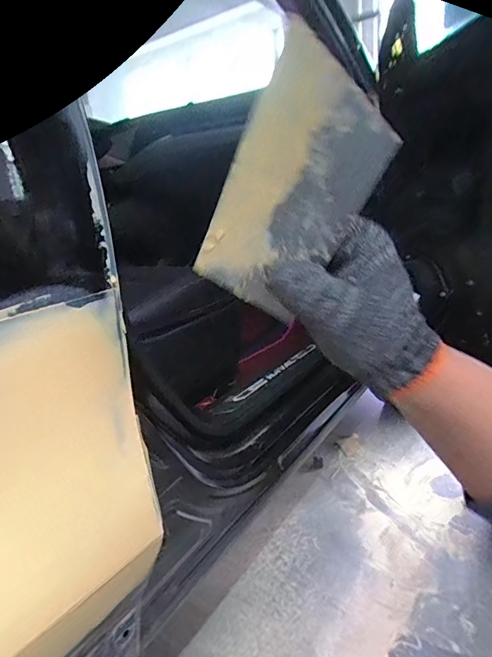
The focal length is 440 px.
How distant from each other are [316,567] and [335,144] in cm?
106.0

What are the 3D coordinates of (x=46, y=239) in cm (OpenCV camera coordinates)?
(-13.8, -6.1, 30.3)

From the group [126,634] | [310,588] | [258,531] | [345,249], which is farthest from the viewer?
[258,531]

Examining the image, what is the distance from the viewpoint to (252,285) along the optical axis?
0.935 ft

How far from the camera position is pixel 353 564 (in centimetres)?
104.8

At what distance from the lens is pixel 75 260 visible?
322 millimetres

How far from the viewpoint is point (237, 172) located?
0.252 m

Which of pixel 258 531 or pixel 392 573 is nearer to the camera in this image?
pixel 392 573

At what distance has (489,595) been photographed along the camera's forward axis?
93.2cm

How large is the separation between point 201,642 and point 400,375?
906 millimetres

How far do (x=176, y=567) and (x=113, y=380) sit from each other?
34.4 cm

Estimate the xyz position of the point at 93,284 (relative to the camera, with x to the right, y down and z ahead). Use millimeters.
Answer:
(-118, -34, 340)

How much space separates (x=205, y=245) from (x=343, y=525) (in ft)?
3.581

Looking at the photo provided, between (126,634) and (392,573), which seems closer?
(126,634)

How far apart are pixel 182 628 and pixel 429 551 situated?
0.603 m

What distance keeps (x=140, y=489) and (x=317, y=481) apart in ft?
3.425

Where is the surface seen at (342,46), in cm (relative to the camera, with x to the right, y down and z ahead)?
(26.3, -76.9, 119.3)

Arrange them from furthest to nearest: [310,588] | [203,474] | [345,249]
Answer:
[310,588] > [203,474] > [345,249]

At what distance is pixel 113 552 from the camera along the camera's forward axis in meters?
0.401

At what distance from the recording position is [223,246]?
0.277 m

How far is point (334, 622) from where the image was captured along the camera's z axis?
0.908 metres

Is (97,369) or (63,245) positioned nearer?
(63,245)

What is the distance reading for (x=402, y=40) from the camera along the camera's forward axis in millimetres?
1105
